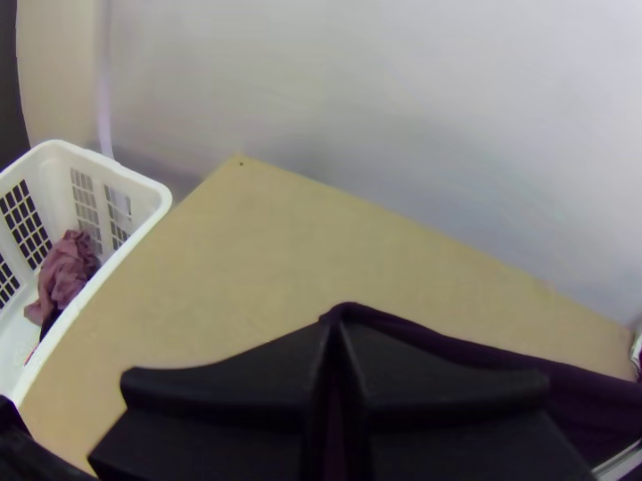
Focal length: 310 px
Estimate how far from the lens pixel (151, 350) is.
approx. 24.6cm
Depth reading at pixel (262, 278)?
approx. 33.7cm
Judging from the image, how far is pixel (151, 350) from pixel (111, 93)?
approx. 62.3cm
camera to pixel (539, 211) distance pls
approx. 46.5cm
